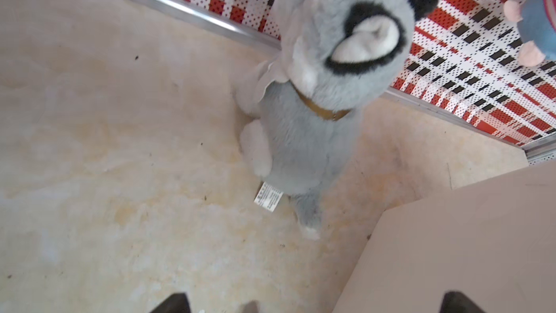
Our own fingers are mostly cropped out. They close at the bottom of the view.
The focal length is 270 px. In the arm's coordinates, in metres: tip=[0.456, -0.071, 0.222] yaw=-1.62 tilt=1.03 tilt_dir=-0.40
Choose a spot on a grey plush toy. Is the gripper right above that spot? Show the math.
Grey plush toy: at (346, 13)
Going straight down, the gripper lands at: (208, 304)
Gap right in the picture ~ 0.024 m
Gap up in the picture ~ 0.160 m
Picture right, in the arm's axes = (cos(yaw), sin(yaw)) = (cos(-1.62), sin(-1.62)) = (-0.049, -0.999)
Picture up, in the arm's axes = (-sin(yaw), cos(yaw)) = (0.999, -0.049)
Move = gap right * picture right + gap up * picture up = 0.024 * (-0.049, -0.999) + 0.160 * (0.999, -0.049) = (0.159, -0.032) m
Goal = tip + move = (0.456, -0.071) + (0.159, -0.032) = (0.615, -0.103) m
Length of the move = sqrt(0.159**2 + (-0.032)**2) = 0.162 m
Lined up (within 0.02 m)? 0.162 >= 0.02, so no
